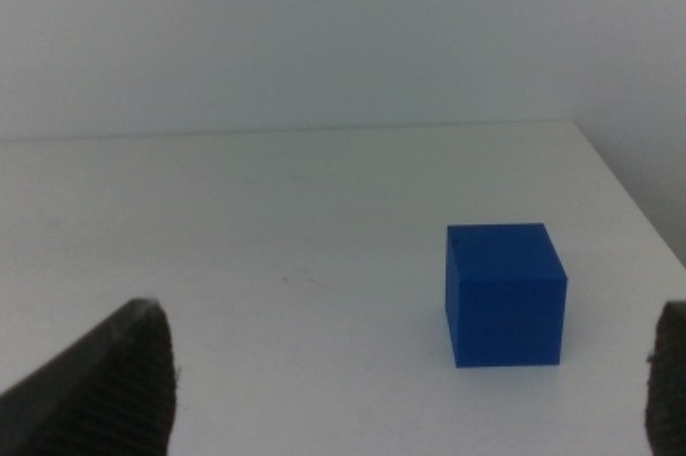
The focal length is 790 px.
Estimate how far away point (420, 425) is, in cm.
34.9
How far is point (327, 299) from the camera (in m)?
0.440
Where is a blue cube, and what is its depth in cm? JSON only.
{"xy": [504, 281], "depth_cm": 36.0}
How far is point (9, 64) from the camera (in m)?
0.633
